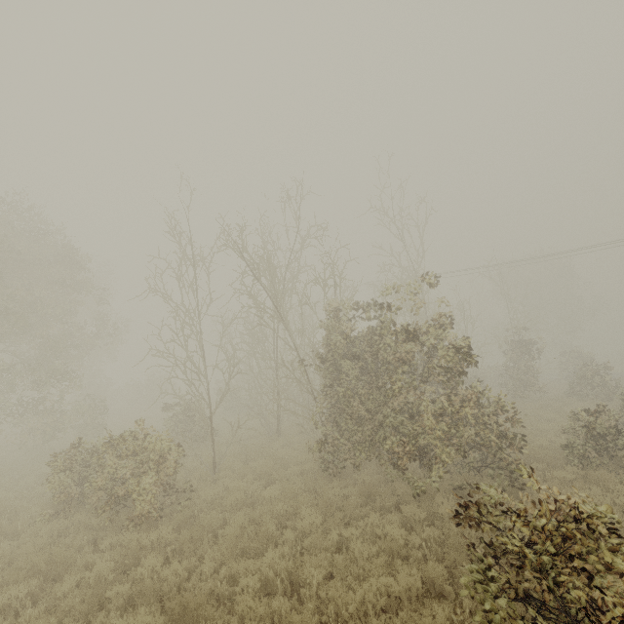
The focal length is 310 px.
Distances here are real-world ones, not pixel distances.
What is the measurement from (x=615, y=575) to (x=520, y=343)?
20251 mm

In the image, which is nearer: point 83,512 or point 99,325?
point 83,512

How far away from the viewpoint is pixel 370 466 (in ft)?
37.7

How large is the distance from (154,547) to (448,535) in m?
6.89

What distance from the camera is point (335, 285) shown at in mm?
11984

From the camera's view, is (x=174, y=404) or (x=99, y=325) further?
(x=99, y=325)

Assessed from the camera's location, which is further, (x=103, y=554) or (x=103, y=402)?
(x=103, y=402)

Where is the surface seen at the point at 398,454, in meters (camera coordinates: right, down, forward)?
(2.35, 3.89, 8.50)

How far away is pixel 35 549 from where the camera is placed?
7742mm

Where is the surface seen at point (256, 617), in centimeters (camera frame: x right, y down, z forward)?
(-91, 504, 514)

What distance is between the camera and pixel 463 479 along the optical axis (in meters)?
9.29

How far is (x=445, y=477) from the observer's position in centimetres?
1008

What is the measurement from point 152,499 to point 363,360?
756cm

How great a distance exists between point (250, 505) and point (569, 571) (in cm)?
856

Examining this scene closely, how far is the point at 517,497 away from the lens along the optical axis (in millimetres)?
8742

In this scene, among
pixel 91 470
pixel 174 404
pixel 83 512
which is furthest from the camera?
pixel 174 404

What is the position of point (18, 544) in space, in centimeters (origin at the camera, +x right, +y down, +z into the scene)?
(-777, 614, 824)

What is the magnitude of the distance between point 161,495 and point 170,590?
507 centimetres

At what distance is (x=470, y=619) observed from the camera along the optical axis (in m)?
4.59

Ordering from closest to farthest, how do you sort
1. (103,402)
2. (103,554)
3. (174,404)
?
(103,554) → (174,404) → (103,402)
